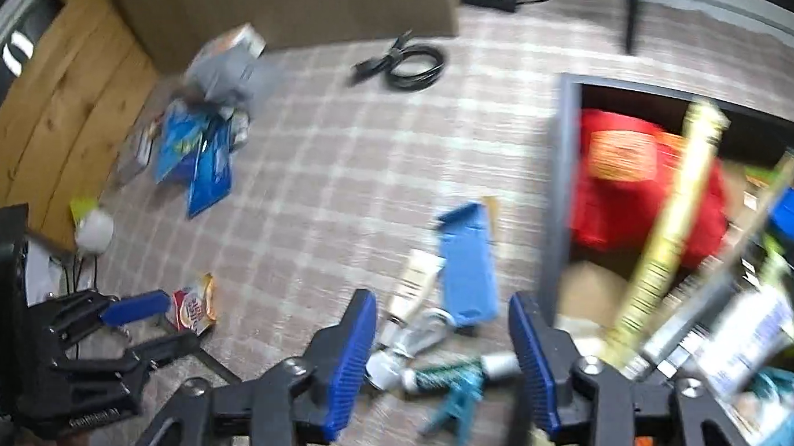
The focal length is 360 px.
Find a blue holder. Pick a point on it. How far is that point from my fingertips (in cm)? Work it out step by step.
Where the fingertips would meet: pixel (443, 305), depth: about 12.9 cm
Blue holder: pixel (467, 266), depth: about 22.2 cm
Forward = object depth - fingertip depth = 22.2 - 12.9 = 9.3 cm
Right of the fingertips: about 1.6 cm
Down from the fingertips: about 0.1 cm
Straight-line distance = sqrt(forward^2 + right^2 + down^2) = sqrt(9.3^2 + 1.6^2 + 0.1^2) = 9.4 cm
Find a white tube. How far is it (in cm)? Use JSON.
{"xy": [412, 277], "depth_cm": 23.7}
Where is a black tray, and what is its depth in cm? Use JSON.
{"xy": [557, 191], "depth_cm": 19.4}
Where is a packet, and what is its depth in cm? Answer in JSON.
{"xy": [194, 309], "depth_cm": 25.7}
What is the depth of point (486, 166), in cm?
26.2
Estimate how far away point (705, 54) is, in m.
0.265
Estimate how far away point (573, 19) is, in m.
0.310
